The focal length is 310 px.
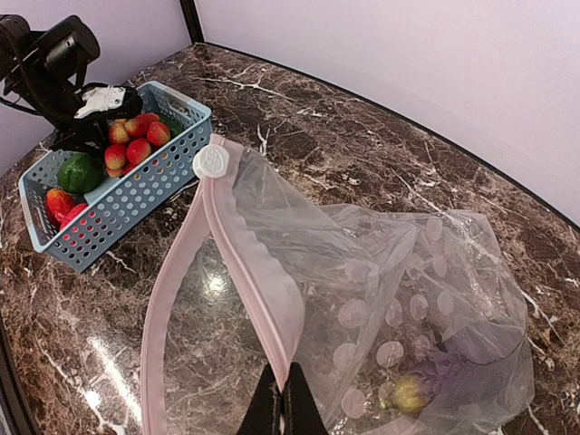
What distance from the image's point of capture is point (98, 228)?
351 mm

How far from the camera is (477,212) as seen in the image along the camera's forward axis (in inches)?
14.02

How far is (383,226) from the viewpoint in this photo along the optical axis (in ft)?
1.164

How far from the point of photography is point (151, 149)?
0.425 meters

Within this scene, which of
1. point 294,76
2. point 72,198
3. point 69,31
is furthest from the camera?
point 294,76

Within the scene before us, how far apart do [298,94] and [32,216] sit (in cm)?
48.4

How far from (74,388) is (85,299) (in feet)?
0.388

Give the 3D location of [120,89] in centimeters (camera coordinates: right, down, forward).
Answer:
(-22.1, -17.7, 36.3)

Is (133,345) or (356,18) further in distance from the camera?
(356,18)

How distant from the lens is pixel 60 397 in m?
0.267

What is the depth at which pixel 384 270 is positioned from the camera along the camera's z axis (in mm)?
319

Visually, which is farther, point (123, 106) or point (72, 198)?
point (72, 198)

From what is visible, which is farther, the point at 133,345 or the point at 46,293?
the point at 46,293

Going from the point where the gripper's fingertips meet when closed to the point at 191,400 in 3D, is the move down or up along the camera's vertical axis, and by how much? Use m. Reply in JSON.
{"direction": "down", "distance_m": 0.130}

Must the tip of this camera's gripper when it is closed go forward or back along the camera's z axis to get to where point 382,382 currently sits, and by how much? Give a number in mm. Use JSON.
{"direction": "forward", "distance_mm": 166}

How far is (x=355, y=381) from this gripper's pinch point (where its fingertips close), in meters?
0.210

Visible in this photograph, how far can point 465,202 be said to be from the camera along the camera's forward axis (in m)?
0.370

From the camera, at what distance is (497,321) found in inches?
10.67

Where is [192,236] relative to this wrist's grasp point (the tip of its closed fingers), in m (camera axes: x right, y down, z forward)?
(-0.041, -0.044, 0.044)

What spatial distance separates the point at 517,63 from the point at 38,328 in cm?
74.1

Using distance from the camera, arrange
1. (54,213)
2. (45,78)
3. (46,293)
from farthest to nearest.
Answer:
(54,213) → (46,293) → (45,78)

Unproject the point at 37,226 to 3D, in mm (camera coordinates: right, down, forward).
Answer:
(-330, 11, 330)

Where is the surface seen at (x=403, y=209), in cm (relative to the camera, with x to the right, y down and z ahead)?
(15.4, -1.1, 37.3)

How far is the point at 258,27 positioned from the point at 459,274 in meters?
0.632

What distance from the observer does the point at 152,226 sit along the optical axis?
400 mm

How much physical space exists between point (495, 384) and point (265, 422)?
0.305 m

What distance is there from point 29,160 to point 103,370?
22.16 inches
